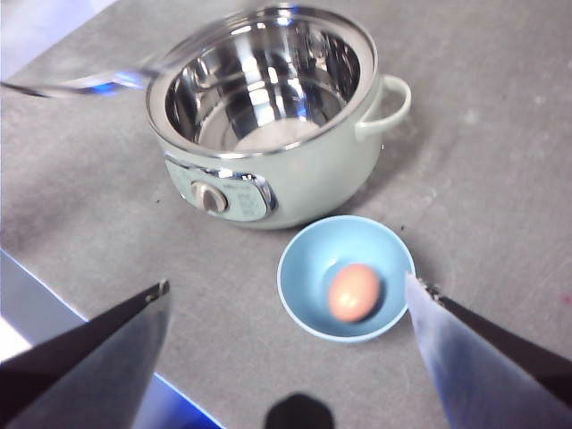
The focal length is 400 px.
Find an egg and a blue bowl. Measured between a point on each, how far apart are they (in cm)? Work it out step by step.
Egg: pixel (354, 288), depth ≈ 36.3 cm
Blue bowl: pixel (336, 241), depth ≈ 39.9 cm
Gap in the image plane ≈ 4.1 cm
Depth gap = 39.9 - 36.3 = 3.6 cm
Distance = √(gap in the image plane² + depth gap²) = √(4.1² + 3.6²) = 5.5 cm
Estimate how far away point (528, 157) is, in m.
0.459
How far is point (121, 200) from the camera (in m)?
0.521
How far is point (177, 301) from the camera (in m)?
0.426
